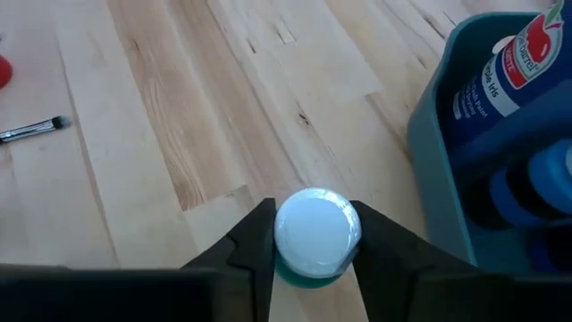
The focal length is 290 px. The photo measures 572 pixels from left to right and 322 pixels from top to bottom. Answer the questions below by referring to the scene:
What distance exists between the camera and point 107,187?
0.606 feet

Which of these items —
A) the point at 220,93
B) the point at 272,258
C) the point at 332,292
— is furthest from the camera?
the point at 220,93

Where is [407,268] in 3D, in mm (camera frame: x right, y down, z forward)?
(26, 23, 61)

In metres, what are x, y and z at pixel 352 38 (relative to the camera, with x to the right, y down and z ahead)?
(0.057, -0.107, 0.248)

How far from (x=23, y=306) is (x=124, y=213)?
0.160 metres

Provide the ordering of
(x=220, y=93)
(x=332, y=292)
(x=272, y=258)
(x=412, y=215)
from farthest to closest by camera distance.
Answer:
(x=220, y=93), (x=412, y=215), (x=332, y=292), (x=272, y=258)

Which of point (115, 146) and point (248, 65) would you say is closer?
point (115, 146)

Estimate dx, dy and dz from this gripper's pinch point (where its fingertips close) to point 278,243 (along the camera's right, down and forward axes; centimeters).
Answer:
(-1.3, 0.5, -2.5)

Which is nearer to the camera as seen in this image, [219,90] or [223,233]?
[223,233]

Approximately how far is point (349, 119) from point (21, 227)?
0.731 ft

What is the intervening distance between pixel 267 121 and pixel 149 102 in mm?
87

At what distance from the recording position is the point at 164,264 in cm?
17.1

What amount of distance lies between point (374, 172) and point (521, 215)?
8.4 cm

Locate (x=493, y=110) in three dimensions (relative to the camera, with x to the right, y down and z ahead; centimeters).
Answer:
(10.7, -2.7, 14.8)

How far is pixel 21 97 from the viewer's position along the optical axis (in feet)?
0.665

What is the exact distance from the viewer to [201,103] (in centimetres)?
21.3

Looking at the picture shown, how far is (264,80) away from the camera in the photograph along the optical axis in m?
0.224

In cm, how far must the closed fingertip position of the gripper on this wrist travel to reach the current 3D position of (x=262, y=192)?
8.7

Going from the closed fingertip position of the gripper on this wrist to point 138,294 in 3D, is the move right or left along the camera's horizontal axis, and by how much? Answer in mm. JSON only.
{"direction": "left", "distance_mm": 29}

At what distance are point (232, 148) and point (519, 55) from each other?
16.4 centimetres

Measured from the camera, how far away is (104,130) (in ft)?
0.652

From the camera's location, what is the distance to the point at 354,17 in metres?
0.257

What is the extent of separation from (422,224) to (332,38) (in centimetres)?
16.4

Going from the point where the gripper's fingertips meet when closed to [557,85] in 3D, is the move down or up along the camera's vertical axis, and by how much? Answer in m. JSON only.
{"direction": "up", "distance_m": 0.051}

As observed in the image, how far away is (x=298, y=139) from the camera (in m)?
0.208

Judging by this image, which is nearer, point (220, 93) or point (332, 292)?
point (332, 292)

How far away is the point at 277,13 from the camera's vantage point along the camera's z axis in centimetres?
25.1
